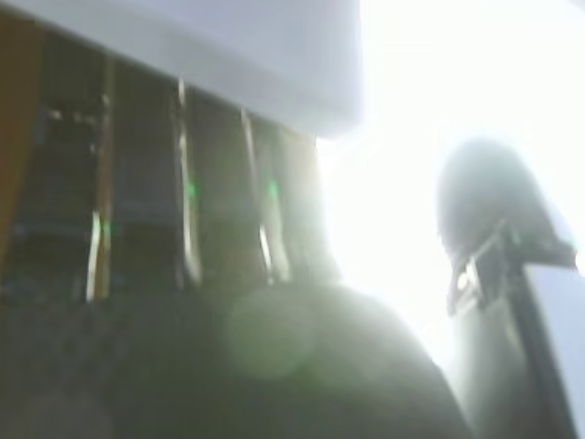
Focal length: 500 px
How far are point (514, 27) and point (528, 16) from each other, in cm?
2.8 centimeters.
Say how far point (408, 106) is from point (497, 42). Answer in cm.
14.5 centimeters.
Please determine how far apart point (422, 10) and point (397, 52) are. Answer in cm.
6.3 centimeters.
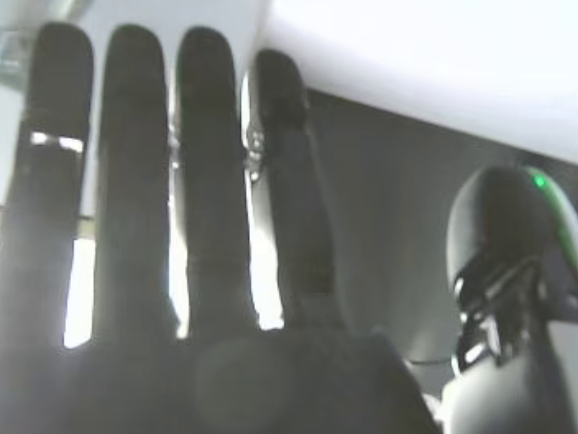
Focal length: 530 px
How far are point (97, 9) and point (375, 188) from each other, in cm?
60.1 centimeters.
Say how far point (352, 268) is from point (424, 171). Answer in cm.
18.6 centimeters.
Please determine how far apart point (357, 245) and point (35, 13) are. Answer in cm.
63.7 centimeters.
